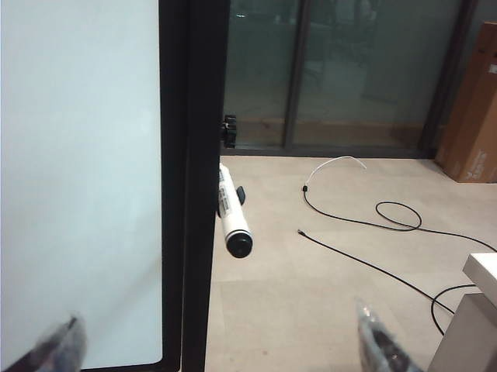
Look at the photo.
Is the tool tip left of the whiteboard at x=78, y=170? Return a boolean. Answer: False
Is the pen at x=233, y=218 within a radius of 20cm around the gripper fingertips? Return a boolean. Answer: True
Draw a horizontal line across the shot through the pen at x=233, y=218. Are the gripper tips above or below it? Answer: Below
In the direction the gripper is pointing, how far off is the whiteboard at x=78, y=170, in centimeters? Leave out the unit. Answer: 12.9
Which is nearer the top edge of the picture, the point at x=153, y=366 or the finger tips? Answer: The finger tips
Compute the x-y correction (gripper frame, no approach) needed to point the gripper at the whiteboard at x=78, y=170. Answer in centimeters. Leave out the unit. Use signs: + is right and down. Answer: (-10.3, 2.7)
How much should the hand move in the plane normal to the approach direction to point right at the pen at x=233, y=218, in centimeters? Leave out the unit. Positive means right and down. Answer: (-0.5, 4.7)
